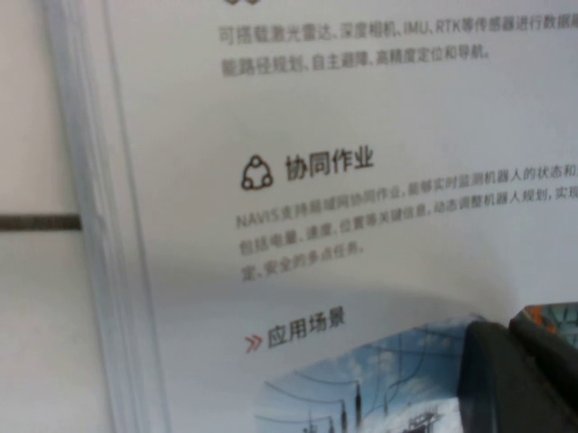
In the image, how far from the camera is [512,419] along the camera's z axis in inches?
2.96

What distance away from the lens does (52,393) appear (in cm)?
11.8

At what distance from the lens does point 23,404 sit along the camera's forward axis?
0.117 meters

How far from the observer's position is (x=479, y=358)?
10.0 centimetres

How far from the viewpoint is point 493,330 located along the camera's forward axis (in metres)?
0.104

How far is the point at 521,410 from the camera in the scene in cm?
7.7
